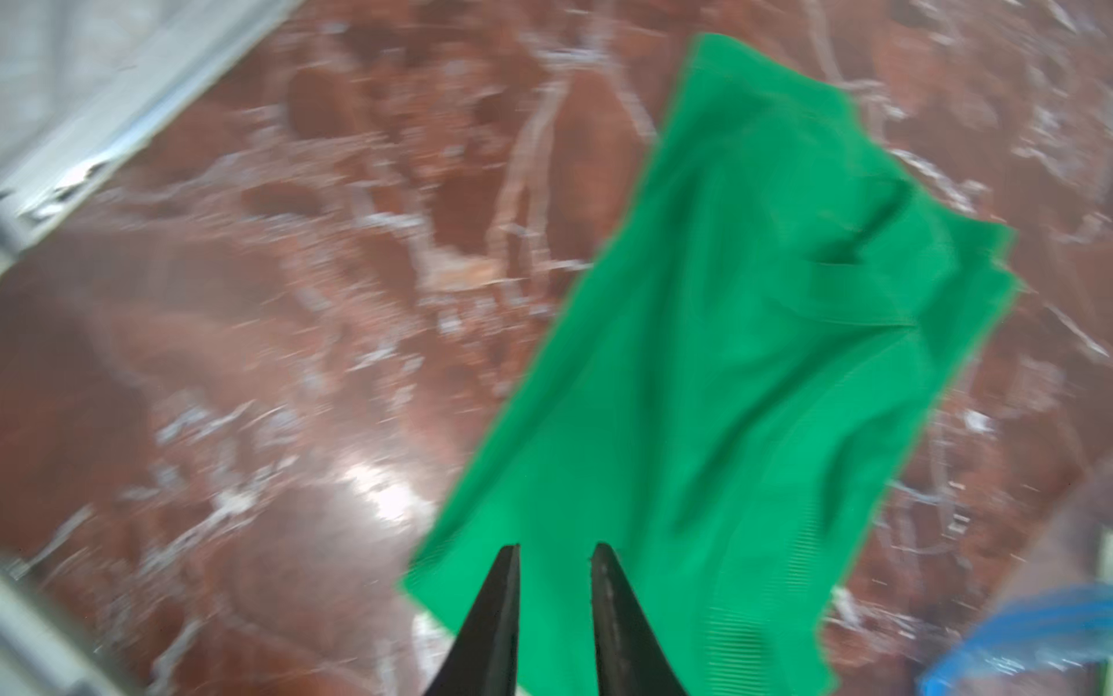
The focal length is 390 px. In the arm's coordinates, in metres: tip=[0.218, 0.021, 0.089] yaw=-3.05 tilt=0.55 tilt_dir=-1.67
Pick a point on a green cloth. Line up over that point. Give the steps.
Green cloth: at (790, 298)
Going straight down, the gripper lands at: (534, 479)
Error right in the picture ~ 0.120 m
Error up in the picture ~ 0.076 m
Picture right, in the arm's axes = (cos(yaw), sin(yaw)) = (cos(-3.05), sin(-3.05)) = (-0.996, -0.091)
Picture up, in the arm's axes = (-sin(yaw), cos(yaw)) = (0.091, -0.996)
Move = error right * picture right + error up * picture up = 0.120 * (-0.996, -0.091) + 0.076 * (0.091, -0.996) = (-0.113, -0.087) m
Goal = tip + move = (0.218, 0.021) + (-0.113, -0.087) = (0.105, -0.066) m
Distance to move = sqrt((-0.113)**2 + (-0.087)**2) = 0.143 m
Lined up before moving (within 0.02 m)? 0.143 >= 0.02, so no
